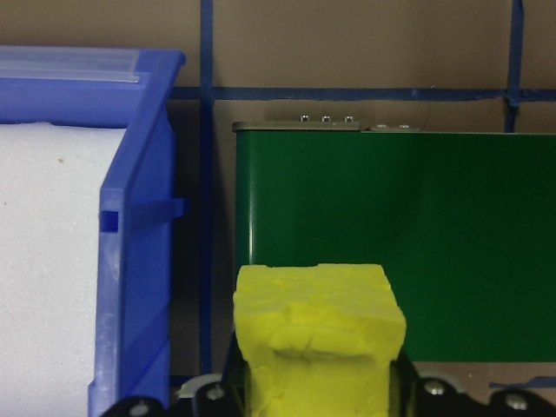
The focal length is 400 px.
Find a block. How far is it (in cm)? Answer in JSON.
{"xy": [318, 329], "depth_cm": 12.9}
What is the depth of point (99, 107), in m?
0.275
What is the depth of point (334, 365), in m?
0.128
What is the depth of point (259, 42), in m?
0.296
